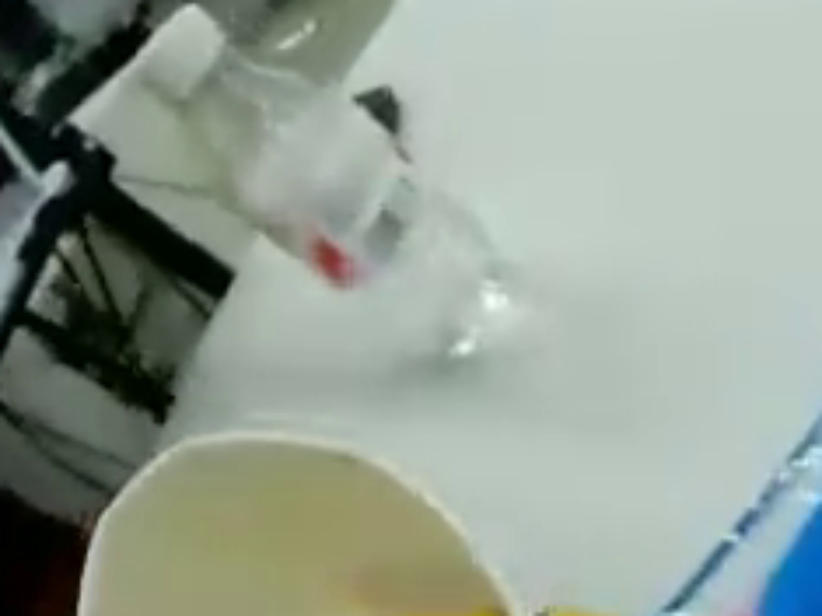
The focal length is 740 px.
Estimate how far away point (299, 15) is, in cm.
349.8
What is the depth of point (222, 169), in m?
0.25
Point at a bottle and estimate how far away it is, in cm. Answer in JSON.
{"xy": [313, 166], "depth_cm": 24.3}
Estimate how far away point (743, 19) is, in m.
0.33
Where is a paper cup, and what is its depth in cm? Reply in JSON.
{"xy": [250, 558], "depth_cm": 11.0}
